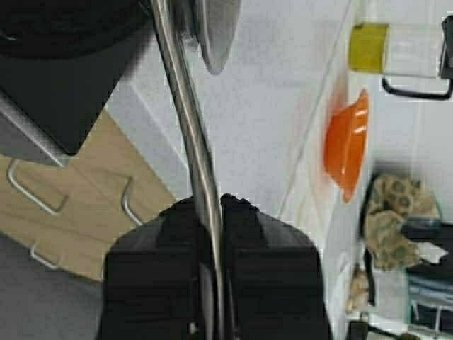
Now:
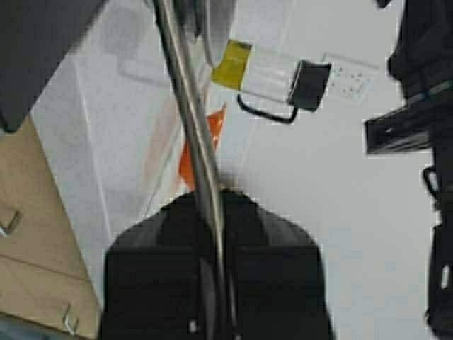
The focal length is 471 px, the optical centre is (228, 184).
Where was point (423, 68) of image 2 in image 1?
out of view
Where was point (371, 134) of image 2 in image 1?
out of view
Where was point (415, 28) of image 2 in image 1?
out of view
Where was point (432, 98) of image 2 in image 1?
out of view
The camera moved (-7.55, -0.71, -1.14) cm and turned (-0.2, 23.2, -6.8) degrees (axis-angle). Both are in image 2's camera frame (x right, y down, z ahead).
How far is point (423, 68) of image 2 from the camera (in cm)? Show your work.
In image 1: out of view, so can't triangulate
Estimated depth ≈ 27.3 cm
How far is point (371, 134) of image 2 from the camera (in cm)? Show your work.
In image 1: out of view, so can't triangulate
Estimated depth ≈ 32.6 cm
